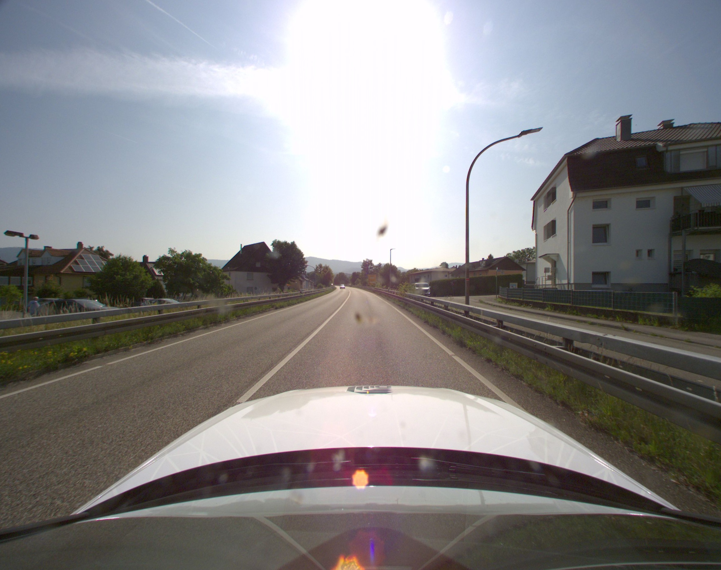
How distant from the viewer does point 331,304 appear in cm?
2163

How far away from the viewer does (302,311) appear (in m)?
15.8

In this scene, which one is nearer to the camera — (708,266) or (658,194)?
(708,266)

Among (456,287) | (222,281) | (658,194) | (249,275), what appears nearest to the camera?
(658,194)

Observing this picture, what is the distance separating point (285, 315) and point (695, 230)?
24.0 metres

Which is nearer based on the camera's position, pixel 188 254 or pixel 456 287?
pixel 188 254

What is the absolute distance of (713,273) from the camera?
14032mm

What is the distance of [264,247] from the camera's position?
59.7m

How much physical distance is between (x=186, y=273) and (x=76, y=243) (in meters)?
33.3

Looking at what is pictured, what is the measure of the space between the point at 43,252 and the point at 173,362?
59368 millimetres

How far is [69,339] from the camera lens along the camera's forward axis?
561cm

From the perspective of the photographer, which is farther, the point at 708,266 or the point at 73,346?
the point at 708,266

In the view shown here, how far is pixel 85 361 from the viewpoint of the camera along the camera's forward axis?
5.70 metres

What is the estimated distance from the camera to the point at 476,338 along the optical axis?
20.7 ft

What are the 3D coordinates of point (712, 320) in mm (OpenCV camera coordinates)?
(12486, 1310, 9702)

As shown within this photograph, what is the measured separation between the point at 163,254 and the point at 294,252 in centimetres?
3476

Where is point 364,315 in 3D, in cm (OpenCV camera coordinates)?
(-4, 153, 1323)

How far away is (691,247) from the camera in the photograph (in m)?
16.2

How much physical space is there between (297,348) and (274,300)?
12970mm

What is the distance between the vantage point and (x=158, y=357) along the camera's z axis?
603 cm

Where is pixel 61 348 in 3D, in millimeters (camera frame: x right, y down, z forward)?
(-6268, 1329, 5568)

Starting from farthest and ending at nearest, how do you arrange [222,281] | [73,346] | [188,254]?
[222,281] > [188,254] > [73,346]

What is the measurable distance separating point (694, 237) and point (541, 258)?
10.5 meters
